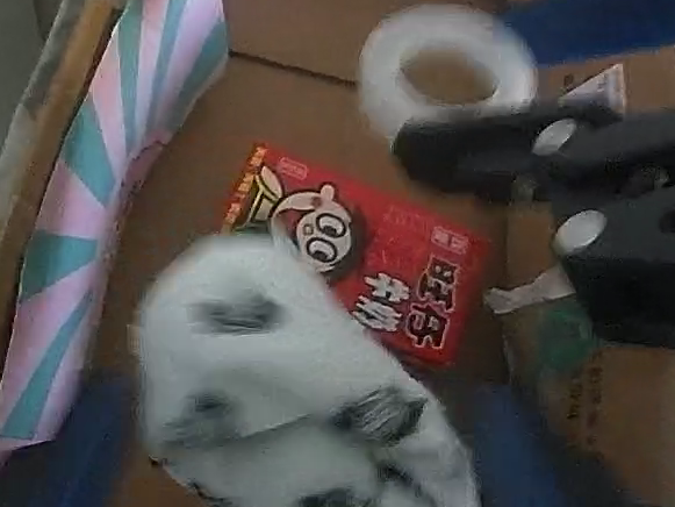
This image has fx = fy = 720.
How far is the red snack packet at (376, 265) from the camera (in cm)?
26.7
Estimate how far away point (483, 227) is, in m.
0.271
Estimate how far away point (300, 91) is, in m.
0.286
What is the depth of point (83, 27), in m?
0.181
